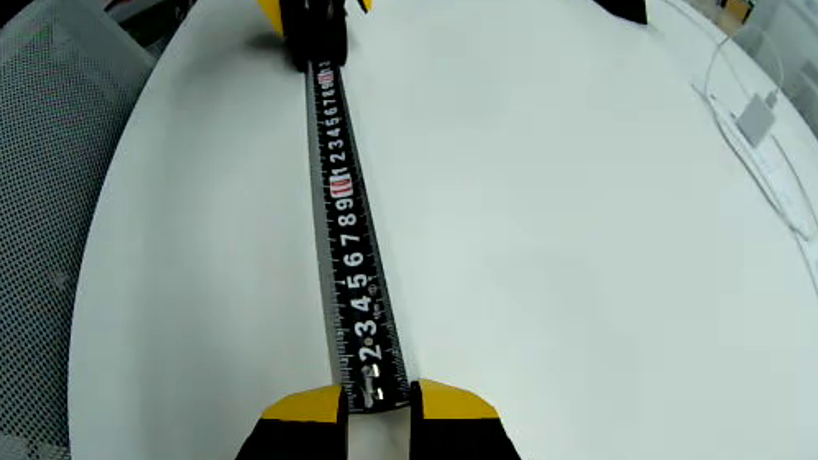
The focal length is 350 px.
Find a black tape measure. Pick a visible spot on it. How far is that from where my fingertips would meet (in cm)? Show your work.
Where the fingertips would meet: at (390, 369), depth ≈ 12.5 cm
Black tape measure: at (363, 335), depth ≈ 12.8 cm
Ahead = object depth − fingertip depth = 12.8 − 12.5 = 0.3 cm
Right of the fingertips ≈ -1.0 cm
Down from the fingertips ≈ -1.3 cm
Distance = √(ahead² + right² + down²) = √(0.3² + (-1.0)² + (-1.3)²) = 1.7 cm
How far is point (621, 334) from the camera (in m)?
0.13
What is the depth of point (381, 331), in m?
0.13
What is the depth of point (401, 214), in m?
0.17
